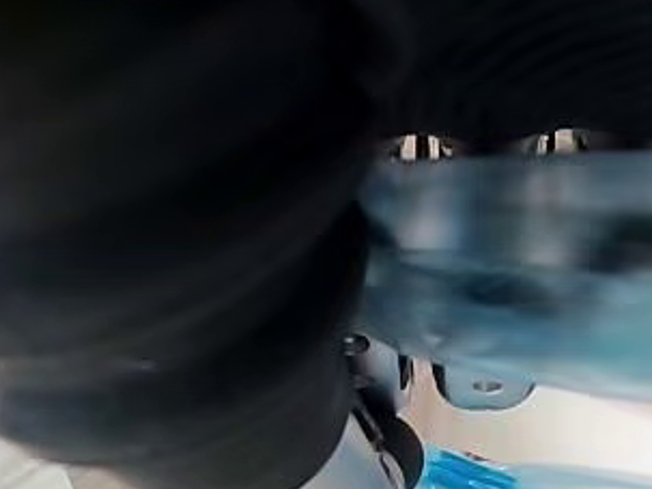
The camera is separated from the point at (536, 367) by 3.5 inches.
The camera depth at the point at (285, 324) is 2.6 inches.
Seen from the camera, the point at (399, 132) lies at a depth of 3.0 inches.
Of the point at (495, 362) and the point at (282, 408), the one farther from the camera is the point at (495, 362).
